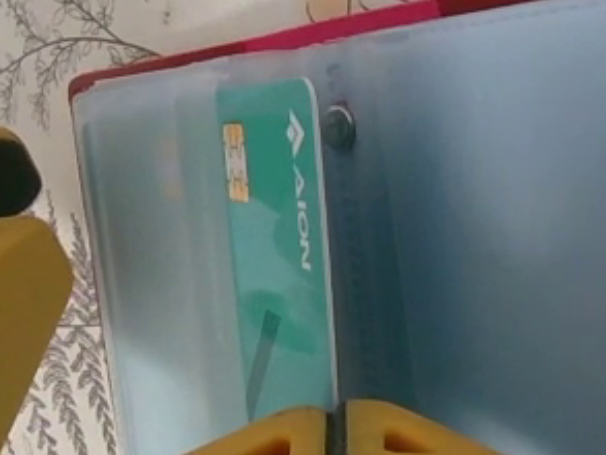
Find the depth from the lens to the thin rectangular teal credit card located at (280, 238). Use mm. 104 millimetres.
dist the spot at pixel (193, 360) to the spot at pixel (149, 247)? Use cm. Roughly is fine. 2 centimetres.
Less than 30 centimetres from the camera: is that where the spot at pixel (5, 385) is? Yes.
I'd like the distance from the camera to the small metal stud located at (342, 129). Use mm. 109 millimetres.
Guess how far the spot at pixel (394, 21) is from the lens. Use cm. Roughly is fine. 11 centimetres.
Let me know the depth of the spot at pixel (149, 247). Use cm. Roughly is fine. 15 centimetres.
